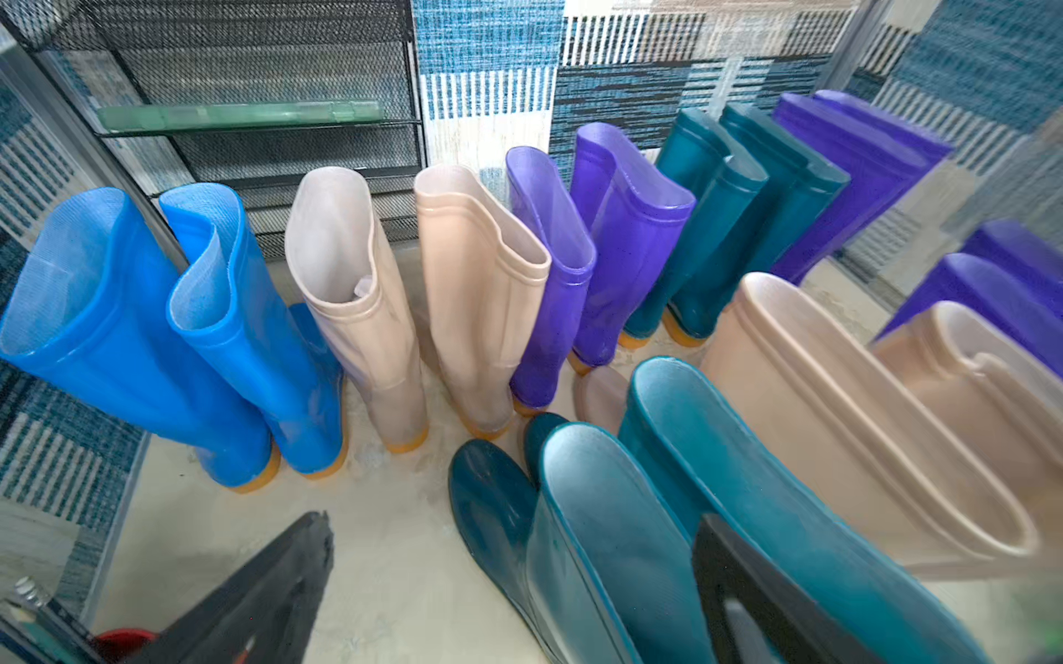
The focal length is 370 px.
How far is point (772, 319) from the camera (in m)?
0.230
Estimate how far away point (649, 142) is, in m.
0.726
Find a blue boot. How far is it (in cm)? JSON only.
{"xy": [227, 312], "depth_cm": 22.0}
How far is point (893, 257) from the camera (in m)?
0.703
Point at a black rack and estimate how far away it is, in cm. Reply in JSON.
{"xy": [142, 51], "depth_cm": 44.8}
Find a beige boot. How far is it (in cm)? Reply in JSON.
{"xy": [315, 250], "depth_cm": 26.5}
